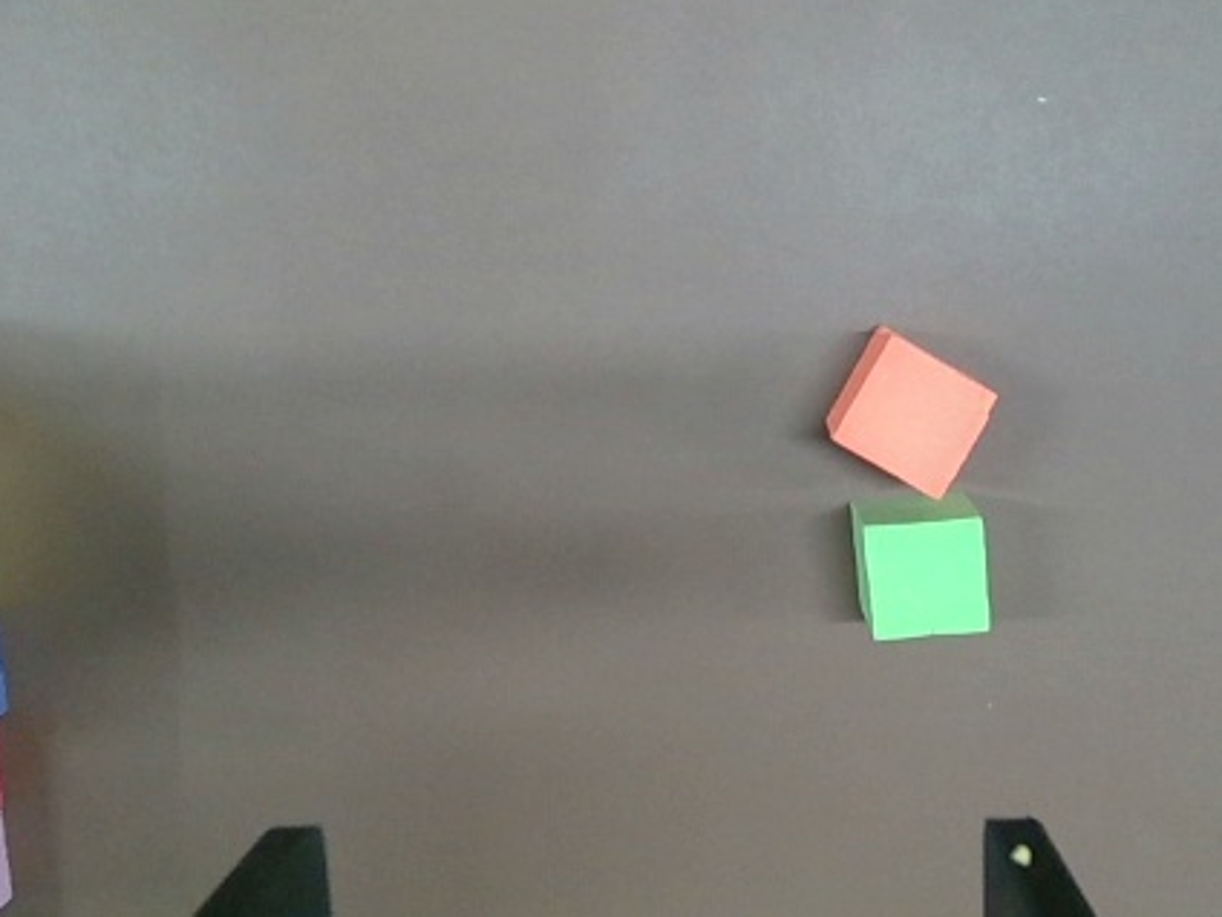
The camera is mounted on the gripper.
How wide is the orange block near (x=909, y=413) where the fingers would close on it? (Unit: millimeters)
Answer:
69
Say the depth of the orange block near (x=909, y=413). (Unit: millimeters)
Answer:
534
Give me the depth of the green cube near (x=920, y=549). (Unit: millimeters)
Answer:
546
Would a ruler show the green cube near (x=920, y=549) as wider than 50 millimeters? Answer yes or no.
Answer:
Yes
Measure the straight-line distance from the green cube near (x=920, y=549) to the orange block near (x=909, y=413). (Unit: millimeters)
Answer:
67
